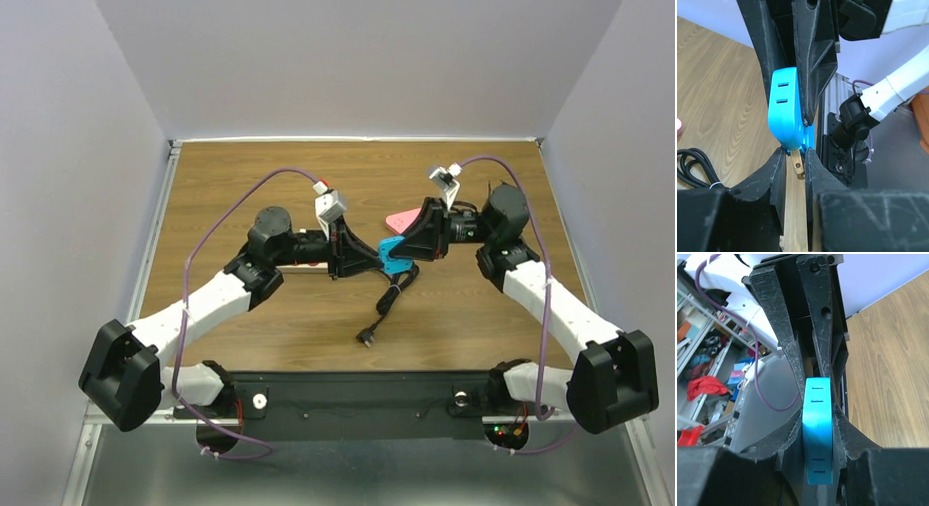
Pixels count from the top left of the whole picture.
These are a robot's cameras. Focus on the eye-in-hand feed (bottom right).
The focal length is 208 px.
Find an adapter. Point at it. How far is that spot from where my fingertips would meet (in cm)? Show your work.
Where the fingertips would meet: at (819, 408), depth: about 14.9 cm
Adapter: at (817, 432), depth: about 11.2 cm
Forward = object depth - fingertip depth = 11.2 - 14.9 = -3.7 cm
Right of the fingertips: about 0.0 cm
Down from the fingertips: about 0.8 cm
Straight-line distance = sqrt(forward^2 + right^2 + down^2) = sqrt((-3.7)^2 + 0.0^2 + 0.8^2) = 3.8 cm
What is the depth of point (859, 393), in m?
0.52
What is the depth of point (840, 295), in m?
0.20
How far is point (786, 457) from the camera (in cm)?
6.6
